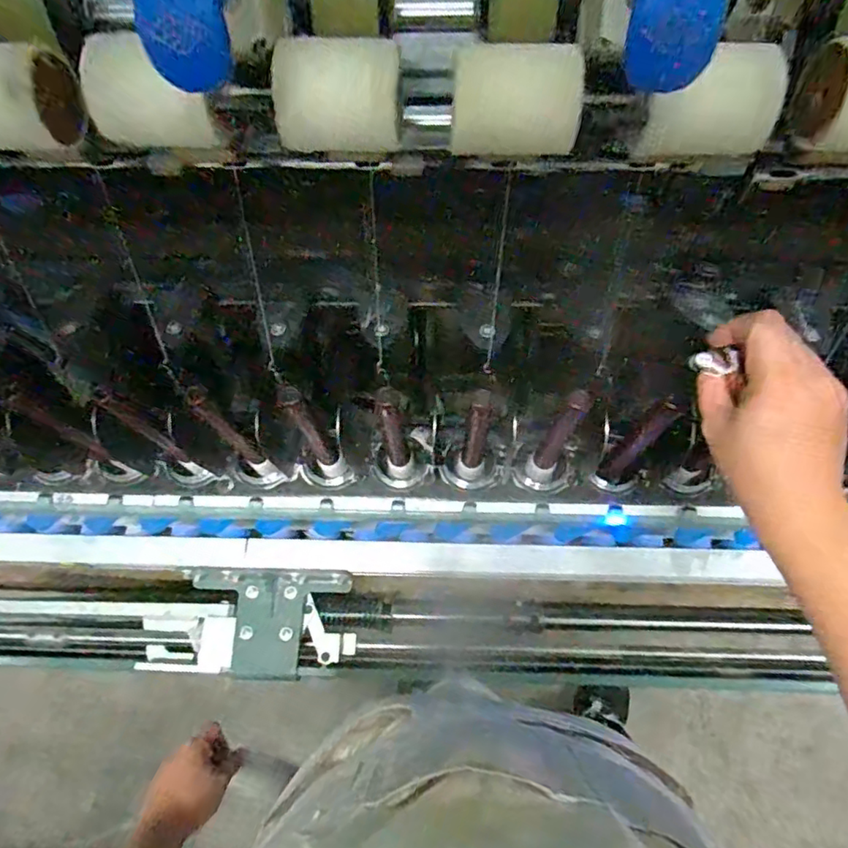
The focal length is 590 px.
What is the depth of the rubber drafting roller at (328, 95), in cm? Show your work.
Edges: (271, 97), (400, 97)
Real size ≈ 4.9 cm
Apparent size = 400 - 271 = 129 px
Depth = focal length * real size / apparent size = 590 * 4.9 / 129 = 22.4 cm
